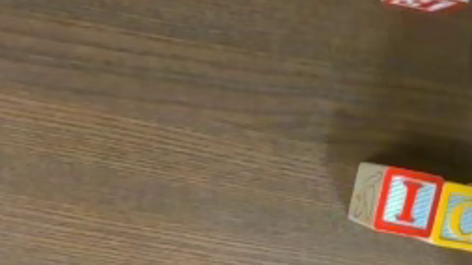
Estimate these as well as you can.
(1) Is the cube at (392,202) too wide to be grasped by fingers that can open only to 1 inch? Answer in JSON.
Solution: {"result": true}
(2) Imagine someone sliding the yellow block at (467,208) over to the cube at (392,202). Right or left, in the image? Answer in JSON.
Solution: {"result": "left"}
